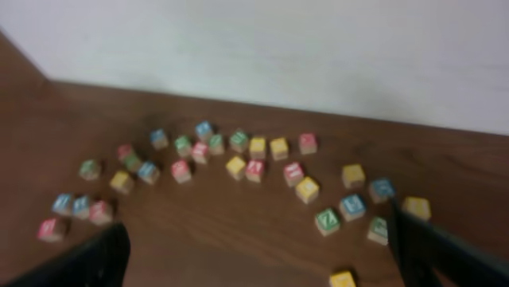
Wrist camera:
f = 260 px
Prompt: If the gripper must move away from the red-edged block located at column 294, row 174, should it shift right or left in this view?
Response: Left.

Prompt: If you spun the picture half a turn, which of the green-edged block located at column 328, row 219 or the red-edged block located at column 294, row 174 would sit higher in the frame?
Response: The green-edged block.

Prompt: To push the red-edged block located at column 294, row 174 toward the gripper, which side of it should your hand go on, right or left, as seen from the camera?
Response: Right.

Prompt: In a y-up frame laid over the photo, is the y component of the offset vector from the red-edged block located at column 294, row 174 toward the green-edged block located at column 328, row 219 positive or negative?
Response: Negative.

Prompt: If I want a cropped picture showing the green-edged block located at column 328, row 219 without the yellow block located at column 235, row 164, should I cut from the left or right side?
Response: Left.

Prompt: Someone behind the camera has a finger on the green-edged block located at column 328, row 219. Should I tell them to slide it left or right to reach the yellow block located at column 235, row 164?
Response: Left.

